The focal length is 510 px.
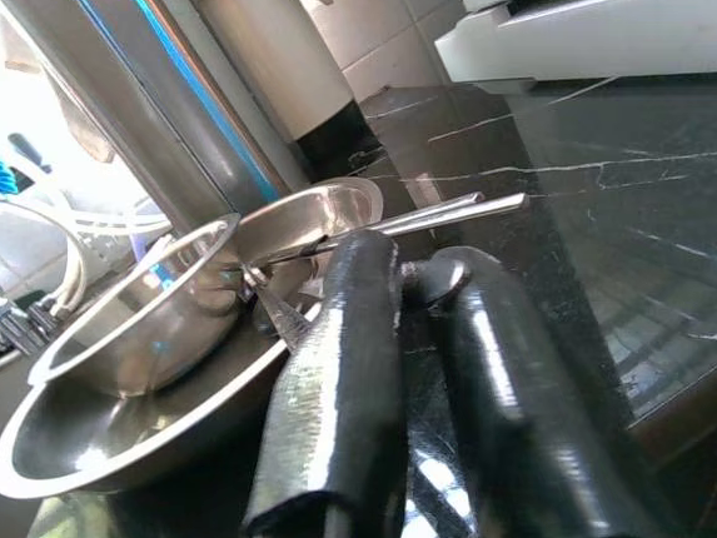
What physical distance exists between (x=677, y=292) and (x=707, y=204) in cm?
4.3

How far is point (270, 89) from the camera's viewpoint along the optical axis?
45.5cm

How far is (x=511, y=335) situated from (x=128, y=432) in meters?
0.20

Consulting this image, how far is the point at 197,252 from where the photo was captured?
305mm

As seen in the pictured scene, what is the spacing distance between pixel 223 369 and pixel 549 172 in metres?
0.17

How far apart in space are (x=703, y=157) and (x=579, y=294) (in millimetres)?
79

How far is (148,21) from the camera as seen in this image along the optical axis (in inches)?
12.61

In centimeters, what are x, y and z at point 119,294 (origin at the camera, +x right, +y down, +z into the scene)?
(-13.9, 1.5, 29.4)

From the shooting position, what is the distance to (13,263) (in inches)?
22.33

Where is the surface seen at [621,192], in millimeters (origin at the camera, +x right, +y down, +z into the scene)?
(97, -29, 185)

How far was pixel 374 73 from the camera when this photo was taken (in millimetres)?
640

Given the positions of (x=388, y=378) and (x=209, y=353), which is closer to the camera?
(x=388, y=378)

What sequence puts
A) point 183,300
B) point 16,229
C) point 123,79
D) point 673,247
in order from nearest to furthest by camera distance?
point 673,247, point 183,300, point 123,79, point 16,229

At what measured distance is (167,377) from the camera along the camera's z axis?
0.777 ft

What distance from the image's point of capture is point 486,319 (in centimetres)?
6.9

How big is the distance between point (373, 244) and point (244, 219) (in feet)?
0.83

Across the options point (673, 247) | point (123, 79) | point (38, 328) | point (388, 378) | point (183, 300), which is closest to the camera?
point (388, 378)

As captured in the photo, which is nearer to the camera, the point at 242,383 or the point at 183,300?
the point at 242,383

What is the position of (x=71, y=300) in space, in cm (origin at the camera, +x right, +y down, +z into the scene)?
(-26.6, 2.9, 46.7)

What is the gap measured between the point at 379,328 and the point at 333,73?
47.3cm

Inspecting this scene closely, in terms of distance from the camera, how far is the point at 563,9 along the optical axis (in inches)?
13.65

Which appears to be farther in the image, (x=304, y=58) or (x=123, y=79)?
(x=304, y=58)

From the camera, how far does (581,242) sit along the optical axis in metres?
0.17
